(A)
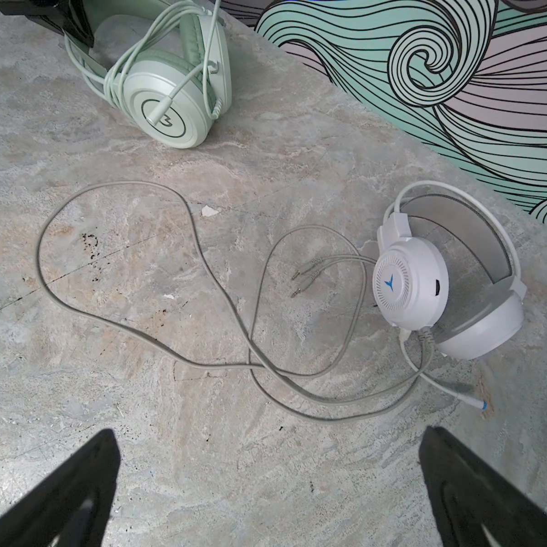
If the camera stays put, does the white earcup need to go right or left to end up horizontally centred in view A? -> right
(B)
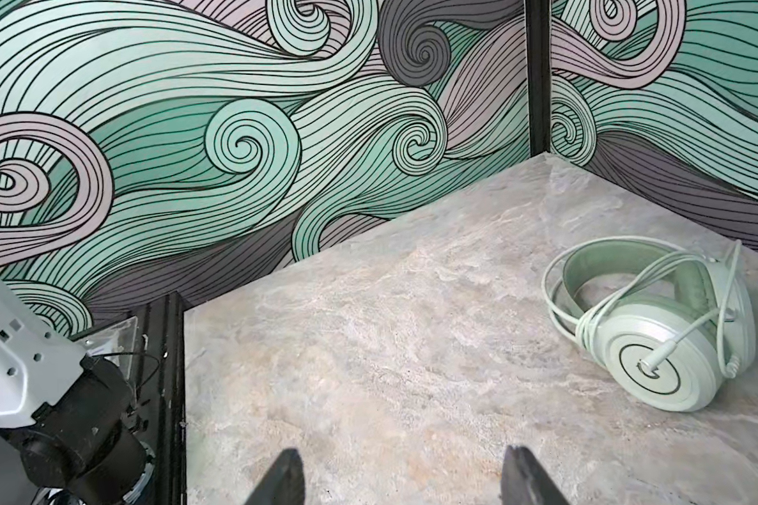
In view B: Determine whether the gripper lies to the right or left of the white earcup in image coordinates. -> left
